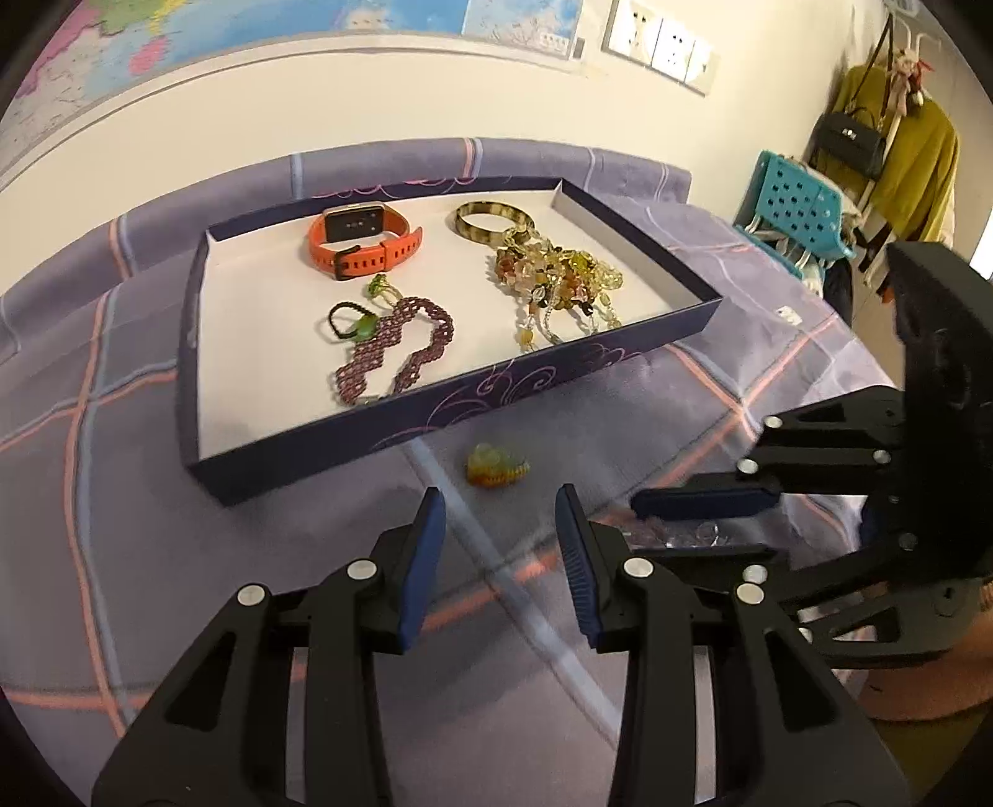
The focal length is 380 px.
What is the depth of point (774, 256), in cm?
68.0
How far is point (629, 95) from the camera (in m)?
0.359
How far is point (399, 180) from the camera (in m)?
0.297
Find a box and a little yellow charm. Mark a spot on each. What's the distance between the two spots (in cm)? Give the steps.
Box: at (434, 408), depth ~ 14.1 cm
Little yellow charm: at (497, 467), depth ~ 14.3 cm
Offset in the image plane ~ 3.2 cm
Depth offset = 14.3 - 14.1 = 0.2 cm
Distance = sqrt(offset in the image plane**2 + depth offset**2) = sqrt(3.2**2 + 0.2**2) = 3.2 cm
